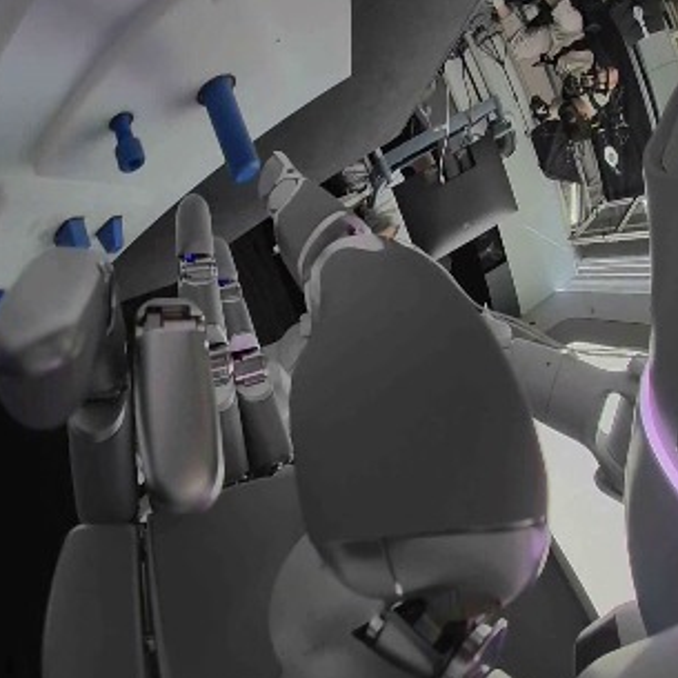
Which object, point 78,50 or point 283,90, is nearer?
point 78,50

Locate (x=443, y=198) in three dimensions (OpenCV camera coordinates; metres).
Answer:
(0.519, -0.530, 1.347)

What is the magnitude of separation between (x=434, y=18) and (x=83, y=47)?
0.243 meters

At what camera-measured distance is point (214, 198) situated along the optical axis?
0.305m

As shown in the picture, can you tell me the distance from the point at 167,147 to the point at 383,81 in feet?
0.747

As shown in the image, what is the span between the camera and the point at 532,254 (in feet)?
8.946

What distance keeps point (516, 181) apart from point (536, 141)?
0.375 m

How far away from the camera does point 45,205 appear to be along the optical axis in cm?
10.1

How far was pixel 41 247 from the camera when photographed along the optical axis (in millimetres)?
127

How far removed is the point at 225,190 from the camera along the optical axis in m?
0.302

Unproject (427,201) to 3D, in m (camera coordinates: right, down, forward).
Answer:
(0.442, -0.524, 1.360)

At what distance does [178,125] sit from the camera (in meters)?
0.129

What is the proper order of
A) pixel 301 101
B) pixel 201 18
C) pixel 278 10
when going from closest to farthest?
pixel 201 18 < pixel 278 10 < pixel 301 101

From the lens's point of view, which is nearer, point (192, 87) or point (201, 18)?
point (201, 18)

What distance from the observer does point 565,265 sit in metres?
2.746

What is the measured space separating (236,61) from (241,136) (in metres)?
0.032

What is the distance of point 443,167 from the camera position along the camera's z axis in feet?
4.307

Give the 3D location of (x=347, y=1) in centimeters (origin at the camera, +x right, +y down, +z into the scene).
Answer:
(1.0, -14.0, 11.6)

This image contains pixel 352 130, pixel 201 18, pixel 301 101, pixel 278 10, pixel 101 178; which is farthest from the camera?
pixel 352 130

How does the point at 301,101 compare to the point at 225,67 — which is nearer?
the point at 225,67

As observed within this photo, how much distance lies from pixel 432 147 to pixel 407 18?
123.9cm

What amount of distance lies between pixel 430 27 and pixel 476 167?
52.35 inches

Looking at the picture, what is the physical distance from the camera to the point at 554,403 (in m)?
0.358
